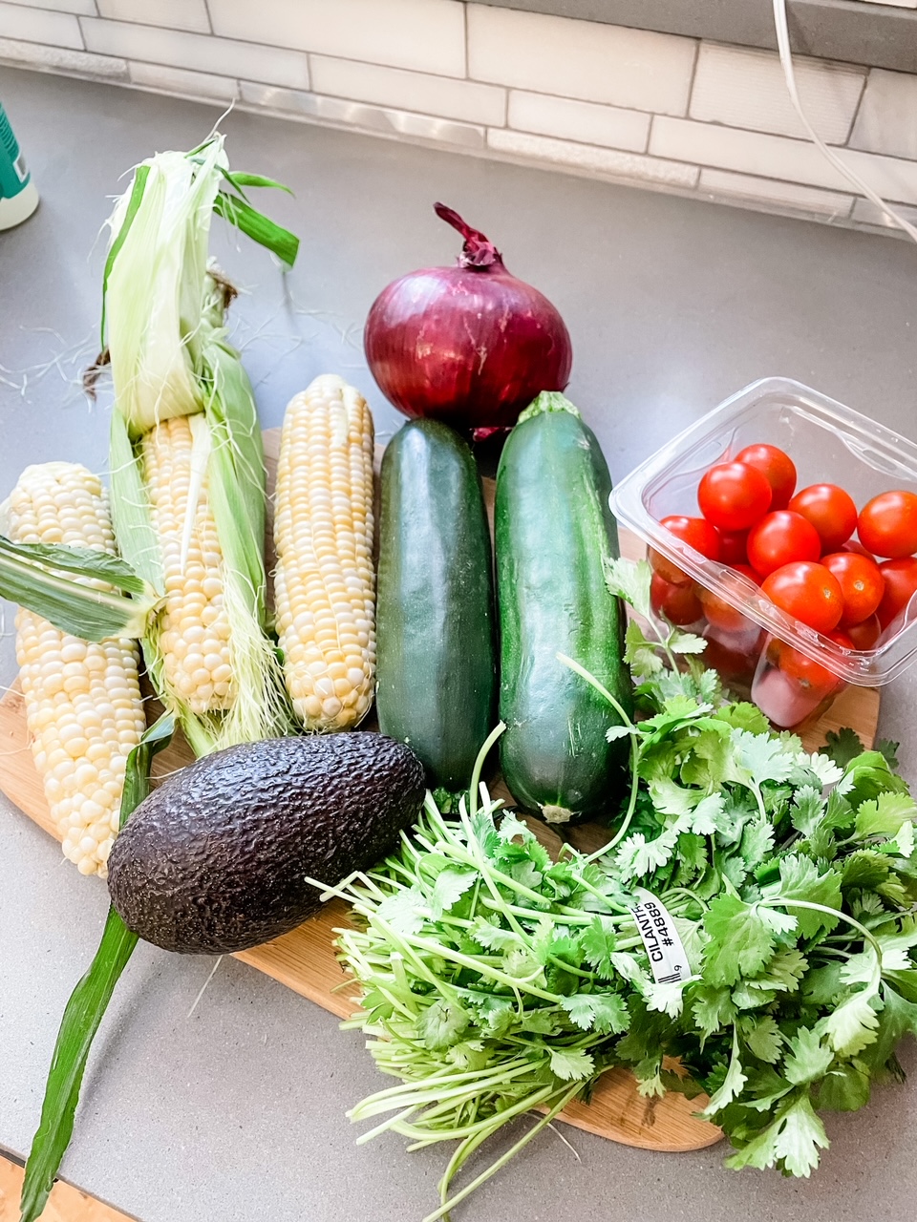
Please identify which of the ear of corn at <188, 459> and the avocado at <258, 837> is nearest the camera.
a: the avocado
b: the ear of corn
a: the avocado
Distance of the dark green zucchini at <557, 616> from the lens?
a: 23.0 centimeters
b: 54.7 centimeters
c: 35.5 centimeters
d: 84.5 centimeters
b: 54.7 centimeters
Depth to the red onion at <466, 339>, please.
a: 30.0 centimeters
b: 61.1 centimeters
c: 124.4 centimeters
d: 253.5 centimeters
b: 61.1 centimeters
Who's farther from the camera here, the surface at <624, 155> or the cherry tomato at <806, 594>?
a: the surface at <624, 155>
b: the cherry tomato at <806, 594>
a: the surface at <624, 155>
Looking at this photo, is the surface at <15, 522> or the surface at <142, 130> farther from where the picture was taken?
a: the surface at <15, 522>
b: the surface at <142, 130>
b: the surface at <142, 130>
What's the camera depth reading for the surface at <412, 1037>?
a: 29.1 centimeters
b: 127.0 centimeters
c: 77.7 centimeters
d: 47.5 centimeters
d: 47.5 centimeters
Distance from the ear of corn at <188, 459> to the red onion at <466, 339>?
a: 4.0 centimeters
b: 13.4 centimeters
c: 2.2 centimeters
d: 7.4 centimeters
b: 13.4 centimeters
